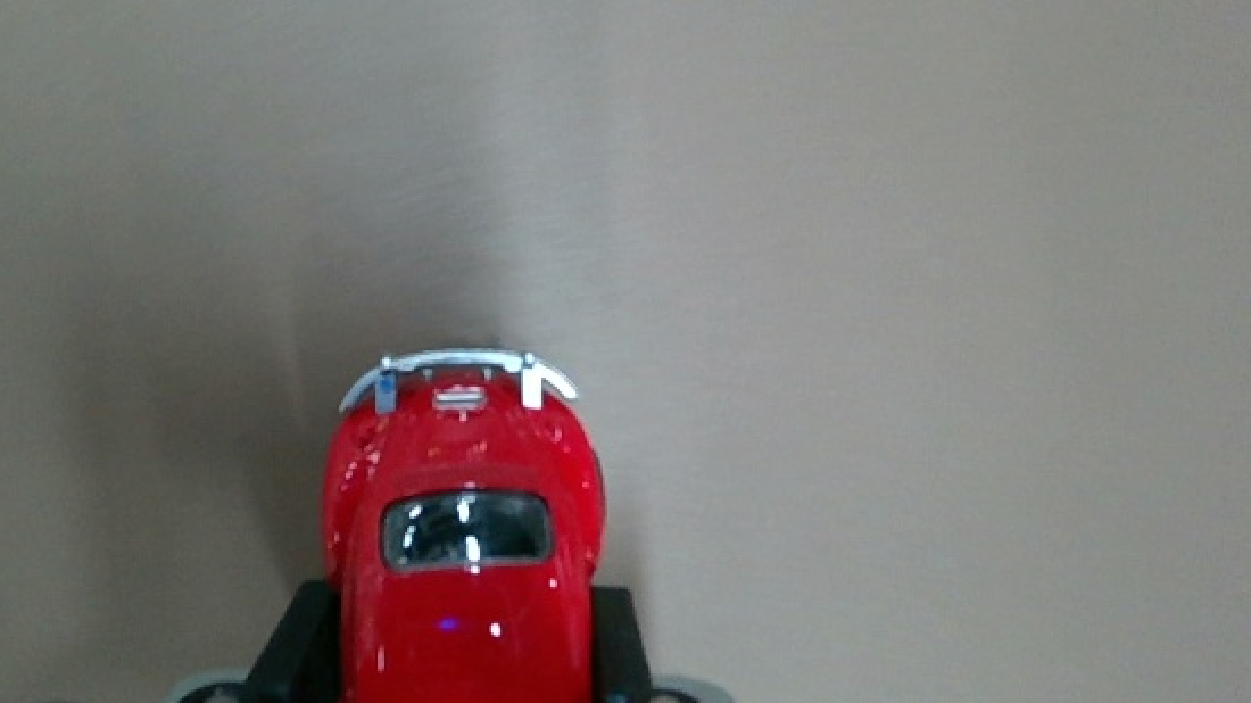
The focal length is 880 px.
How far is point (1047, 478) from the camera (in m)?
0.19
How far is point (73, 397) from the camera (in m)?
0.15
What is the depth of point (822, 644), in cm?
18.1
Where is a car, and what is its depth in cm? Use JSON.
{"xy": [465, 483], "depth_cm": 13.0}
